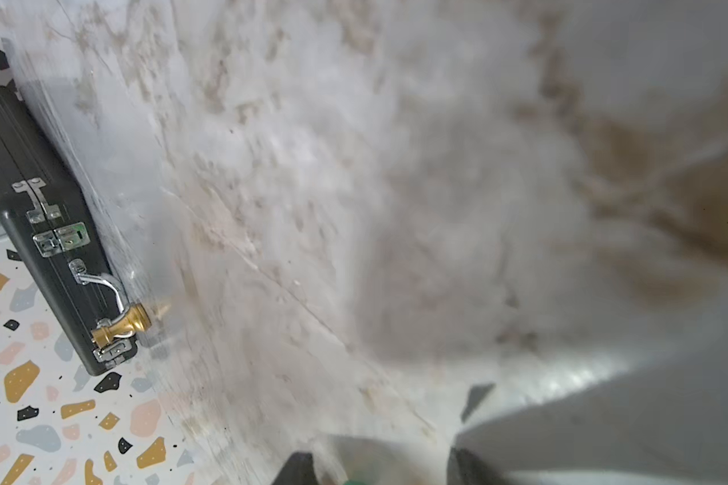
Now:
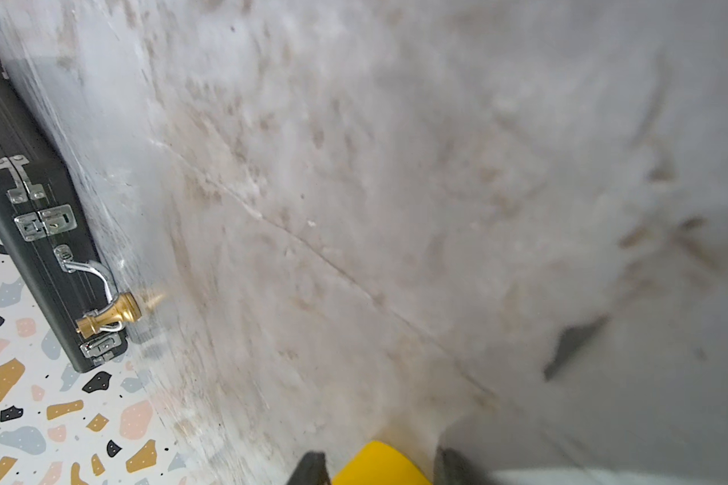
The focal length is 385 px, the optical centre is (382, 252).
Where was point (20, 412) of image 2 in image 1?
[36, 411]
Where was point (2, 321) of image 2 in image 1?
[17, 325]
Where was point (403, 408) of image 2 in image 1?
[373, 431]
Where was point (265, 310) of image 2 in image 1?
[262, 340]
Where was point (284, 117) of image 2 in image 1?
[273, 203]
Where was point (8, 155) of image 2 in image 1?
[26, 177]
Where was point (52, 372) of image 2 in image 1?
[65, 373]
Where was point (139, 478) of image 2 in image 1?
[149, 473]
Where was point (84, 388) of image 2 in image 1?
[96, 388]
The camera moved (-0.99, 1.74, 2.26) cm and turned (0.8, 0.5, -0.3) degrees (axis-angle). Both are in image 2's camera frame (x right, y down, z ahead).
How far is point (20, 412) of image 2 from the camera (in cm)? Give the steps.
Match in image 1: (36, 411)
Lens distortion: small, but non-square pixels can throw off triangulation
Depth: about 63.6 cm
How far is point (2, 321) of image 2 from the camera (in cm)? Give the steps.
Match in image 1: (17, 325)
Lens distortion: small
Corrected for the turn = (17, 325) rotated by (-0.8, -0.5, 0.3) degrees = (9, 329)
Disparity in y = 329 - 321 = 8 px, too small to triangulate
Depth: about 65.4 cm
